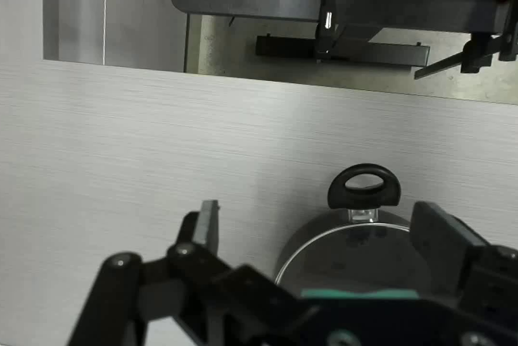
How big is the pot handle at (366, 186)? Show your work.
Actual size: about 8.3 cm
Edge pixels: (329, 186), (400, 186)
Size in pixels = 400 - 329 = 71 px
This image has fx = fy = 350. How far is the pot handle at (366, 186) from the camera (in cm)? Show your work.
Distance = focal length * actual size / size in pixels = 350 * 8.3 / 71 = 40.9 cm
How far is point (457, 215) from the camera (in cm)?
50.2
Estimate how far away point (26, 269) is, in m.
0.640
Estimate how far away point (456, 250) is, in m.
0.129
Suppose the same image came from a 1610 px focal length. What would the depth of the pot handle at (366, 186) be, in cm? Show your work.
Distance = focal length * actual size / size in pixels = 1610 * 8.3 / 71 = 188.2 cm
